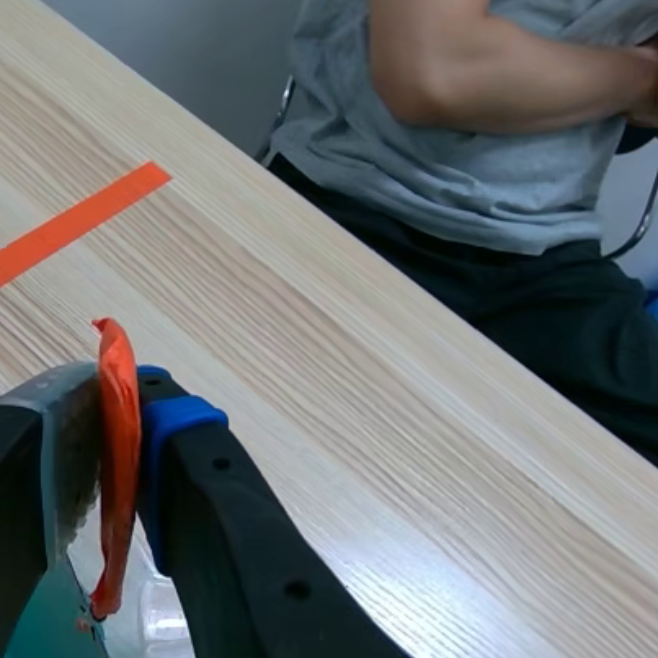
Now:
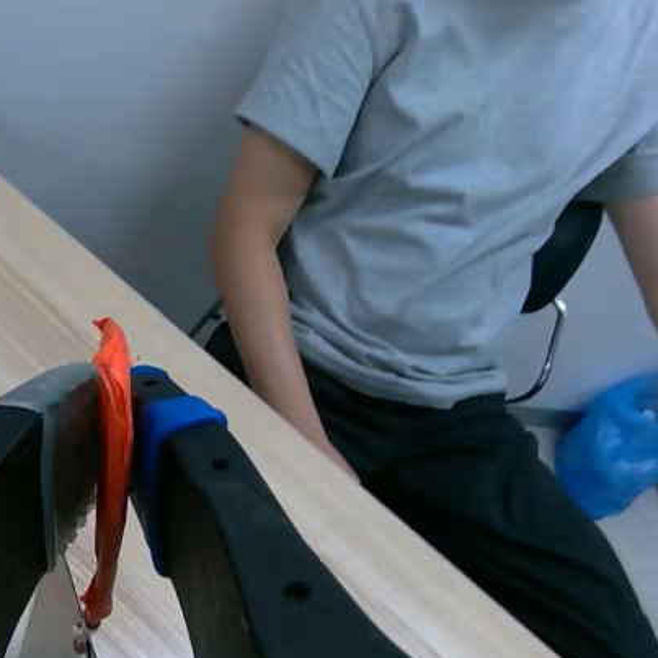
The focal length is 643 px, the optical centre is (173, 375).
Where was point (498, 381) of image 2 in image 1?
[596, 226]
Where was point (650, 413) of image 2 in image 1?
out of view
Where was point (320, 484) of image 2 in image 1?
[410, 313]
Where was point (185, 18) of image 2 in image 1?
out of view
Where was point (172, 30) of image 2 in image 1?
out of view
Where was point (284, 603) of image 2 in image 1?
on the gripper
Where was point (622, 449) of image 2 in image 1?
out of view
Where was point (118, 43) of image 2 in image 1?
out of view
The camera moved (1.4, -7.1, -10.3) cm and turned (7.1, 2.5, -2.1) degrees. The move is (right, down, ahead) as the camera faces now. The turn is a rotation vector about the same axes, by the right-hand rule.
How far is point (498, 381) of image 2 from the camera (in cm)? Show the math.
Match in image 1: (596, 226)
Lens distortion: too large to triangulate
Depth ≈ 84.0 cm
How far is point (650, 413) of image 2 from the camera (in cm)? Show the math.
Match in image 1: out of view, so can't triangulate
Depth ≈ 157.2 cm
